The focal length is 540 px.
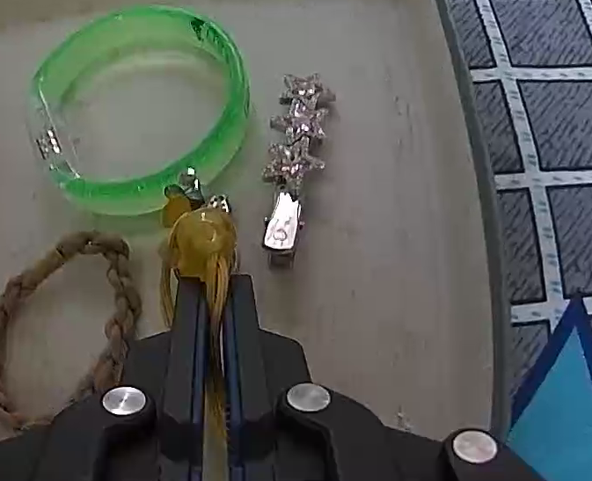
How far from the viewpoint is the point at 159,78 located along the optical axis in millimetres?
172

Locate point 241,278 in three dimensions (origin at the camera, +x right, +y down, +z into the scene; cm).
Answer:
(-1.2, 0.9, 12.3)

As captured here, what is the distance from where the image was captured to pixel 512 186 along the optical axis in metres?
0.152

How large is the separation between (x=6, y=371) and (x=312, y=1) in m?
0.161

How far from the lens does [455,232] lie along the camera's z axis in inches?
5.52

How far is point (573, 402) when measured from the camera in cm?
12.8

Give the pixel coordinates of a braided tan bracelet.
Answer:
(56, 315)

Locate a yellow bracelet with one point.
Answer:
[201,253]

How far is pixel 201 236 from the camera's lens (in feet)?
0.411

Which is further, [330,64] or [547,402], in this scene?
[330,64]

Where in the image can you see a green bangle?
(140, 108)

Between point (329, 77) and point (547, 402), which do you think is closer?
point (547, 402)

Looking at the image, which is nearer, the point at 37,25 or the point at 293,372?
the point at 293,372

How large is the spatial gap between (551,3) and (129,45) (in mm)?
158

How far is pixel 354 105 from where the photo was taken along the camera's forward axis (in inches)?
6.46

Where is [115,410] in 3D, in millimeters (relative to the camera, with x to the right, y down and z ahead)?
(-27, 27, 78)

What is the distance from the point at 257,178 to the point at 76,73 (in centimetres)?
7.6

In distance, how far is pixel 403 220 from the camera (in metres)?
0.149

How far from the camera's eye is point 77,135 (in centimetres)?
16.8

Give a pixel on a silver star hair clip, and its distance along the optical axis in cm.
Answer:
(294, 165), 15.0 cm

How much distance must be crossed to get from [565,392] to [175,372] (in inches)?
4.05
